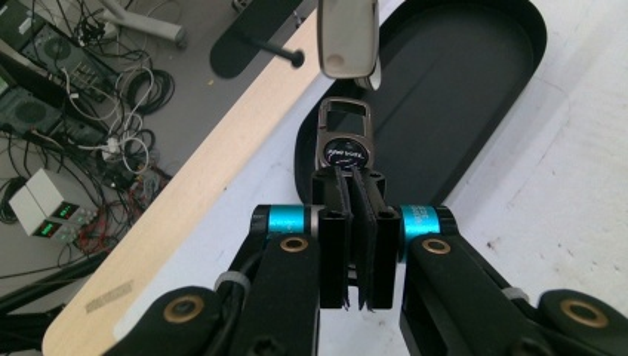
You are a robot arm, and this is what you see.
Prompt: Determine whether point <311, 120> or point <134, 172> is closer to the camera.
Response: point <311, 120>

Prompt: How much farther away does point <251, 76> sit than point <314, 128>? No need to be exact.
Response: 35 inches

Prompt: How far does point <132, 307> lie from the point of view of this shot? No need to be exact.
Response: 14 inches

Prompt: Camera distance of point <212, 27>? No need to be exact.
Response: 55 inches

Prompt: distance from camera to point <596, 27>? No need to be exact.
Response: 12 inches

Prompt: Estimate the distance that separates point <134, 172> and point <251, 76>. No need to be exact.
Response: 23 inches

